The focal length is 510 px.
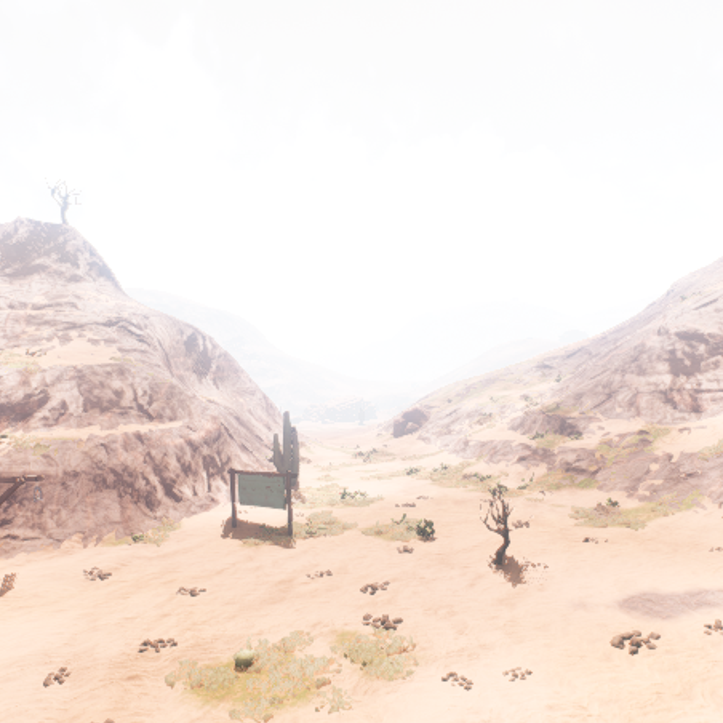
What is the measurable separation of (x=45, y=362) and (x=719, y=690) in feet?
88.9

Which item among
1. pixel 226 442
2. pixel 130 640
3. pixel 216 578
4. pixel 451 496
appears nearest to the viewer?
pixel 130 640

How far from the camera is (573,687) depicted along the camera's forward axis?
8.28m

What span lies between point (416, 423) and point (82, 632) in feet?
134

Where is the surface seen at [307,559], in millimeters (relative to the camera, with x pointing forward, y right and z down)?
(15401, -1620, 5941)

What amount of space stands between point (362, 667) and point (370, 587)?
377 centimetres

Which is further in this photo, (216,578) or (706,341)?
(706,341)

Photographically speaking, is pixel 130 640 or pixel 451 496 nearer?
pixel 130 640

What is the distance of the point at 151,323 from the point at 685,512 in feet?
115

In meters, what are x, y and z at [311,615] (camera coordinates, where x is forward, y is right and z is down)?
(11.44, -1.13, 5.66)

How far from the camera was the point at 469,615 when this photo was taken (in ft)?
36.3

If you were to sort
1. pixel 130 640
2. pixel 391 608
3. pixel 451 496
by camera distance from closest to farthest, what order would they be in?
pixel 130 640
pixel 391 608
pixel 451 496

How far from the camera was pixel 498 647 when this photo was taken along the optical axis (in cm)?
962

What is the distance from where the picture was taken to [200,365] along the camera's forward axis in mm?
43373

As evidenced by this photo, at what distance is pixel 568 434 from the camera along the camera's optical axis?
97.8ft

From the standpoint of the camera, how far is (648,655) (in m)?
9.00

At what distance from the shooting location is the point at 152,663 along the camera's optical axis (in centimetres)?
956

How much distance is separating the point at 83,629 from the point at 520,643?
9108 mm

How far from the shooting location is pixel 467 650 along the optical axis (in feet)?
31.4

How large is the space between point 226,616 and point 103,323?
87.9ft

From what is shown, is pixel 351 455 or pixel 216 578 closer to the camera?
pixel 216 578

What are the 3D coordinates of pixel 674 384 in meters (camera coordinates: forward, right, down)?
(28.55, 17.20, 1.30)

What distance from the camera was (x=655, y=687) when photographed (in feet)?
26.5
